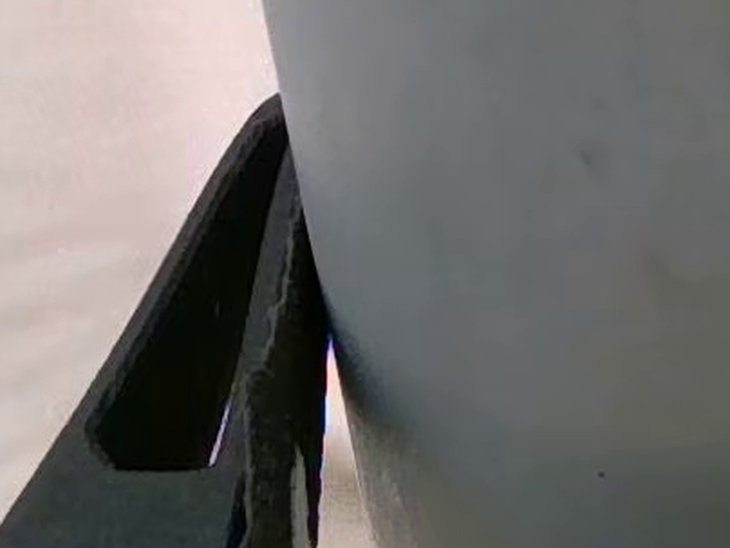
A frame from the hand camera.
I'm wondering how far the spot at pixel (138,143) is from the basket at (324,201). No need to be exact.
I can't spot any basket.
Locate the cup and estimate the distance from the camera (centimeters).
(714,98), 6 cm
